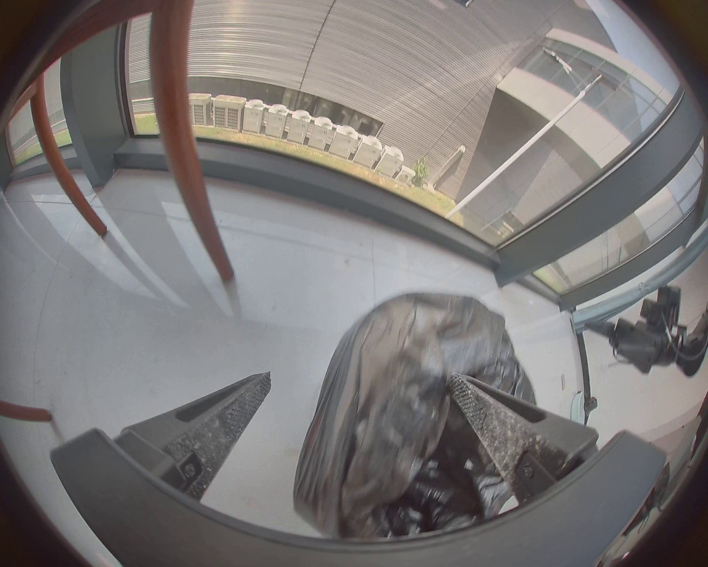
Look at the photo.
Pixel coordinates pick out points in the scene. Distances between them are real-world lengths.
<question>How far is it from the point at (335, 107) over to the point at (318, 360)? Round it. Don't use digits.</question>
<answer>fifty-three centimetres</answer>
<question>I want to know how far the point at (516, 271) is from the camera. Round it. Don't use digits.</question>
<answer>sixty-five centimetres</answer>
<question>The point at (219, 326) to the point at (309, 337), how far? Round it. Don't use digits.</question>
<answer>sixteen centimetres</answer>
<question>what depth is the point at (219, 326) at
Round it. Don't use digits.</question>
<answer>twenty-eight centimetres</answer>
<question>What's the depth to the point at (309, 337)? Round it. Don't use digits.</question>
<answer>thirty-four centimetres</answer>
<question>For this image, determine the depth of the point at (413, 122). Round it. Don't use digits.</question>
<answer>thirty-six centimetres</answer>
